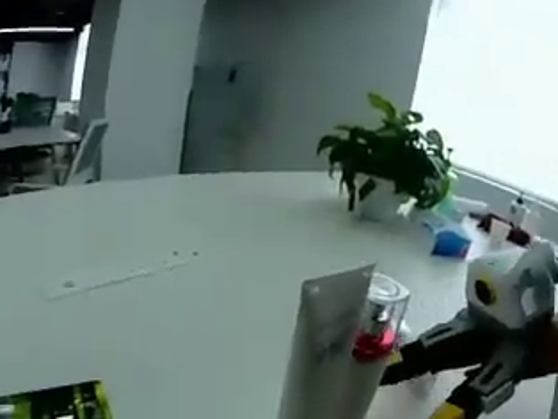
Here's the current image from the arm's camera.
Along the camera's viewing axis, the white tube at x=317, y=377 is 19.8 centimetres out.
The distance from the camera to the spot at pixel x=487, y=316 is 28.2 centimetres.
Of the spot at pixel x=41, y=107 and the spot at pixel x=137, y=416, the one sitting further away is the spot at pixel x=41, y=107.
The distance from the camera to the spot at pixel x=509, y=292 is 25.7 centimetres.
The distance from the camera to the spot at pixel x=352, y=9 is 275.7 centimetres.
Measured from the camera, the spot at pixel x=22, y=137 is 218.7 centimetres away.
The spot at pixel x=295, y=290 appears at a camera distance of 56.9 centimetres.
